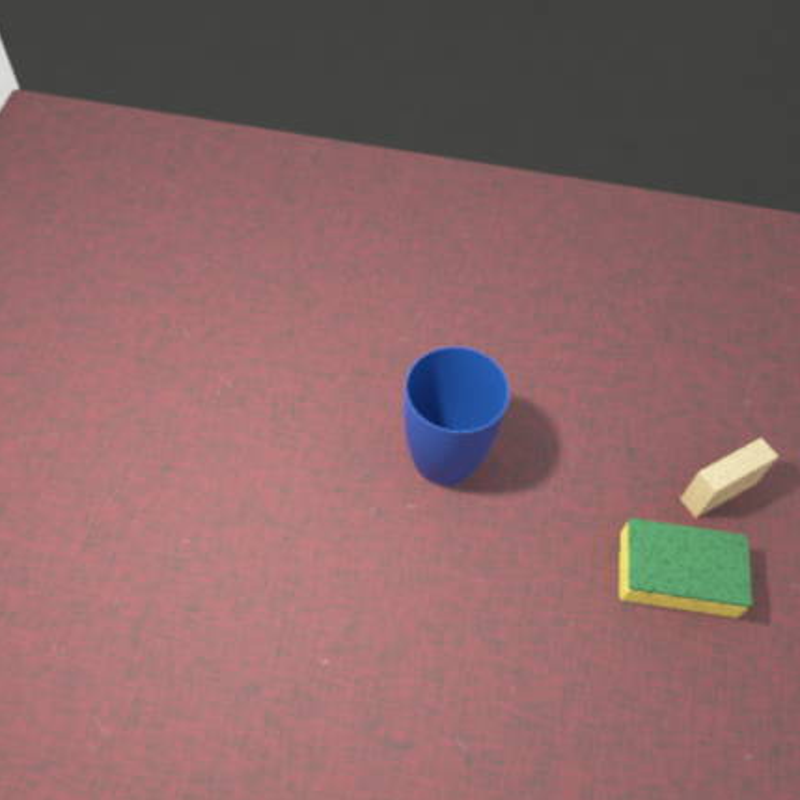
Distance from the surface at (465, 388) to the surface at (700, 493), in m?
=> 0.243
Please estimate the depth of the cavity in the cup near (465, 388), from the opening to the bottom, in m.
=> 0.122
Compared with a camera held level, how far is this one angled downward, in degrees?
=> 56
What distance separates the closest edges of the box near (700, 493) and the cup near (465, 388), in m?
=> 0.191
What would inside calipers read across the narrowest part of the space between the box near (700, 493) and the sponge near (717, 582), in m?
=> 0.027
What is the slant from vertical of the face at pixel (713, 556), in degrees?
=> 90
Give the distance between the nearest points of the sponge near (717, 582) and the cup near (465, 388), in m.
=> 0.145
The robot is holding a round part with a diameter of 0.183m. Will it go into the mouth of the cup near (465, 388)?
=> No
